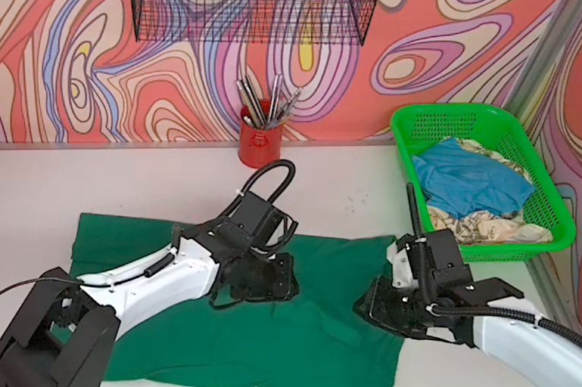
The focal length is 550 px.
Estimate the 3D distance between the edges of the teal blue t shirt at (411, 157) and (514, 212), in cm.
22.2
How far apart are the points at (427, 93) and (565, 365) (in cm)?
78.8
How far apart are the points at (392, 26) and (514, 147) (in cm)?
36.9
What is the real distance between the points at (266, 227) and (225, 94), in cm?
51.6
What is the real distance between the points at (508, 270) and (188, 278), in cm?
70.5
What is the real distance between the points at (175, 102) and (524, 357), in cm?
84.4
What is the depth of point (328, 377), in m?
0.90
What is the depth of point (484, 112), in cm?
119.9
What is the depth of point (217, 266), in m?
0.66
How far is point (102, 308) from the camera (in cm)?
51.4
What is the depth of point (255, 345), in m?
0.92
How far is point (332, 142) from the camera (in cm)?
127.6
